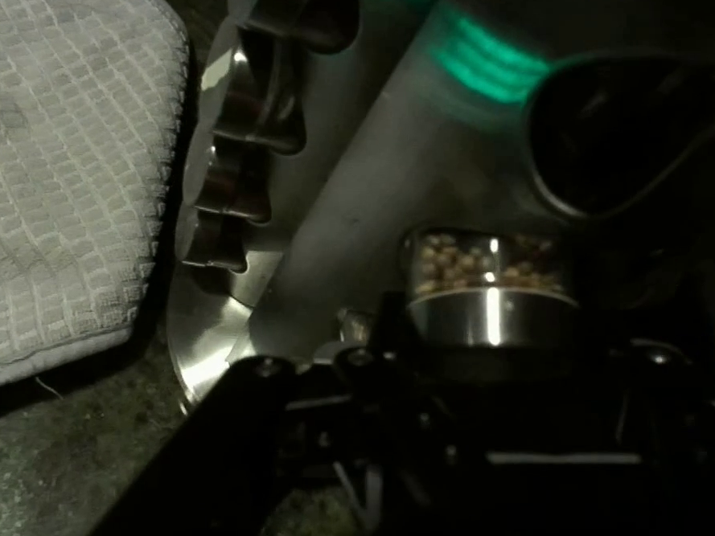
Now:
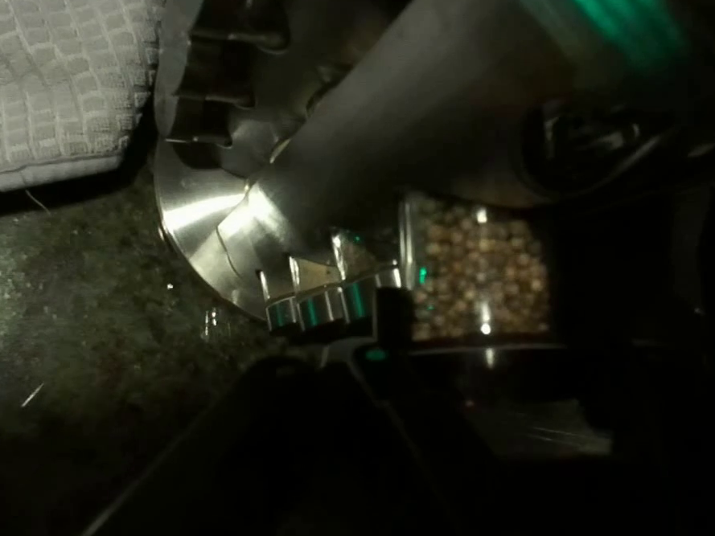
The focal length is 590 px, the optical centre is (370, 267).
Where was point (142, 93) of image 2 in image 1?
[147, 264]
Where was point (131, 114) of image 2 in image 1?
[138, 285]
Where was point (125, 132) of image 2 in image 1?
[133, 303]
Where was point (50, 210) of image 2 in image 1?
[61, 396]
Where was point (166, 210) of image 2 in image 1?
[182, 375]
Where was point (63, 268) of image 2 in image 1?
[78, 457]
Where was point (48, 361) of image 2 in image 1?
out of view
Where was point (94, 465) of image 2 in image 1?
out of view
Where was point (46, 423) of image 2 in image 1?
out of view
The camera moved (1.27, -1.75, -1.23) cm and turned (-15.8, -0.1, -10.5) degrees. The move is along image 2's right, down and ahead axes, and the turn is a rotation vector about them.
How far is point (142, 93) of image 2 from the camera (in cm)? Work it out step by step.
Match in image 1: (147, 264)
Lens distortion: small
Without the rotation = (147, 264) rotated by (15.8, 0.1, 10.5) degrees = (157, 54)
Parallax in y = 54 - 93 = -39 px
Pixels from centre = 54 - 267 = -213 px
Depth = (focal length * move down - pixels from centre * move ahead) / parallax = (590 * (-1.75) - (-213) * (-1.23)) / (-39) = (-1032.5 - 261.99) / (-39) = -1294.49 / (-39) = 33.2 cm
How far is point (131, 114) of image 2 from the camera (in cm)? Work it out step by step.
Match in image 1: (138, 285)
Lens distortion: small
Without the rotation = (138, 285) rotated by (15.8, 0.1, 10.5) degrees = (146, 75)
Parallax in y = 75 - 114 = -39 px
Pixels from centre = 75 - 267 = -192 px
Depth = (focal length * move down - pixels from centre * move ahead) / parallax = (590 * (-1.75) - (-192) * (-1.23)) / (-39) = (-1032.5 - 236.16) / (-39) = -1268.66 / (-39) = 32.5 cm
